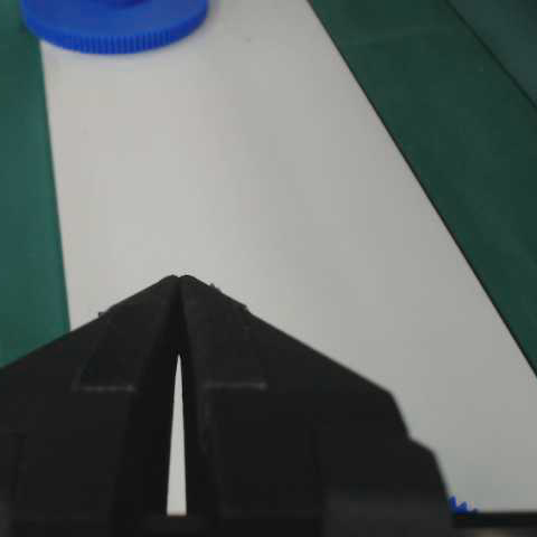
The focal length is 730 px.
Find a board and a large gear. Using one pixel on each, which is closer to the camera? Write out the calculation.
Board: pixel (255, 168), depth ~ 44.6 cm
Large gear: pixel (115, 22), depth ~ 52.9 cm
Depths: 44.6 < 52.9
Closer to the camera: board
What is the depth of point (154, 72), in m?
0.514
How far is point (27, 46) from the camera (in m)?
0.540
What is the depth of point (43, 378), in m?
0.090
